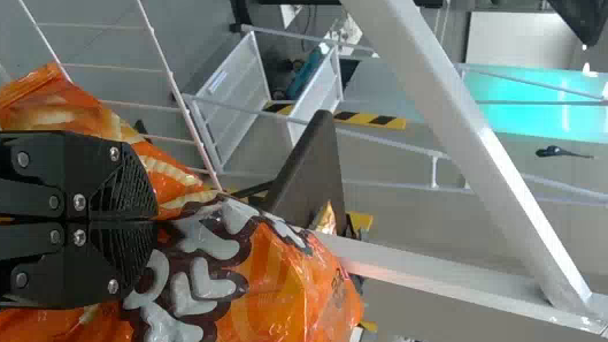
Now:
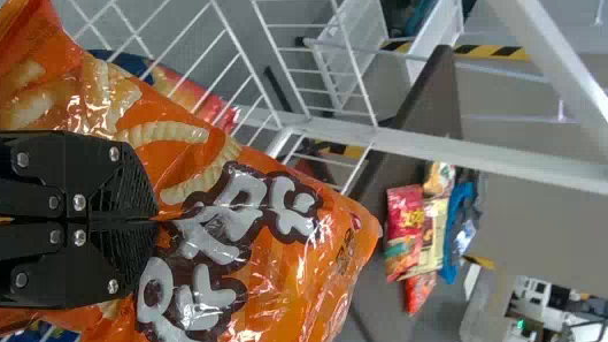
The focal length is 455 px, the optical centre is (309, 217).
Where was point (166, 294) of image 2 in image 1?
moved
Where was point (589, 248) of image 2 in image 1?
[463, 308]
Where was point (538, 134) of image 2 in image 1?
[414, 199]
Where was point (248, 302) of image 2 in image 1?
moved
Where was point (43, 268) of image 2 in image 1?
on the gripper
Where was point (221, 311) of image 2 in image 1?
moved
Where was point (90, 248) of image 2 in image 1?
on the gripper
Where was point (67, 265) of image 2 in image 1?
on the gripper
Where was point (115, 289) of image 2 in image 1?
on the gripper
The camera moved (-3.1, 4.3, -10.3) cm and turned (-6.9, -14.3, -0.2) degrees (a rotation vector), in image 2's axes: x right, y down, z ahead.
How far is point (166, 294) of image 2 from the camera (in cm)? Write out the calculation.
Same point in image 1: it moved, so can't triangulate
Depth ≈ 15.5 cm
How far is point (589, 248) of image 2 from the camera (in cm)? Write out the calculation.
Same point in image 1: (463, 308)
Lens distortion: small
Without the rotation = (463, 308) rotated by (6.9, 14.3, 0.2) degrees = (600, 261)
Disparity in y = 261 − 248 = 13 px
Pixels from centre = 261 − 217 = 44 px
Depth = (focal length × move down − pixels from centre × move ahead) ÷ disparity = (455 × 4.3 − 44 × (-10.3)) ÷ 13 = (1956.5 − (-453.2)) ÷ 13 = 2409.7 ÷ 13 = 185.4 cm
